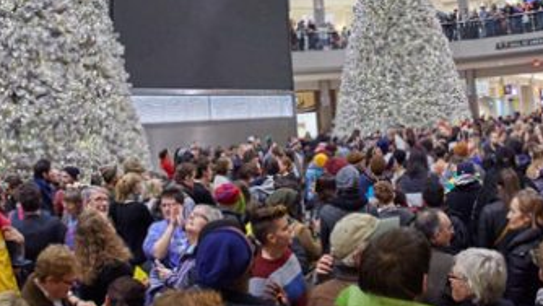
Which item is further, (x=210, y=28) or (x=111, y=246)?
(x=210, y=28)

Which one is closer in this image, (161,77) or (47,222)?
(47,222)

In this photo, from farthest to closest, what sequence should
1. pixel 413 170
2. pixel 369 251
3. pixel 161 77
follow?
pixel 161 77 → pixel 413 170 → pixel 369 251

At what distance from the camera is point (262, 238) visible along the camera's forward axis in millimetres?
4018

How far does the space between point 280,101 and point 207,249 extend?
15694mm

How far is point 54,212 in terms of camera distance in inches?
302

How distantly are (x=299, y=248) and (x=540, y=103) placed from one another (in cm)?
4032

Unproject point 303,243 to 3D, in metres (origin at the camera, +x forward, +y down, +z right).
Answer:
(5.06, 0.61, 0.22)

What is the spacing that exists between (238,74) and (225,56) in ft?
1.97

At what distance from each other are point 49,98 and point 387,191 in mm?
5124

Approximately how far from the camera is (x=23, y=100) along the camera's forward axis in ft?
30.5

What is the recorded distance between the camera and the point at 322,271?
3923 mm

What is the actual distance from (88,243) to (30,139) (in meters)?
5.44

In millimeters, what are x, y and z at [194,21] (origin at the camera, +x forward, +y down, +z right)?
(16211, -2867, -1691)

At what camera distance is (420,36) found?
1839 centimetres

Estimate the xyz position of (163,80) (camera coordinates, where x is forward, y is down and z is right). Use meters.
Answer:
(15.54, -1.52, -2.27)

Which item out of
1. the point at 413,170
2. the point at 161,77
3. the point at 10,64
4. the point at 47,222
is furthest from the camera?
the point at 161,77

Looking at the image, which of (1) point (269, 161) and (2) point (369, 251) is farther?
(1) point (269, 161)

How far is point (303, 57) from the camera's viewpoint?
29131 mm

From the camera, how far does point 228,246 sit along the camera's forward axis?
323 centimetres

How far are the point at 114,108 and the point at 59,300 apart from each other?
654cm

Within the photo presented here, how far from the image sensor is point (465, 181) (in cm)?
690

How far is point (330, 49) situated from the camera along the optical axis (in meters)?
29.3
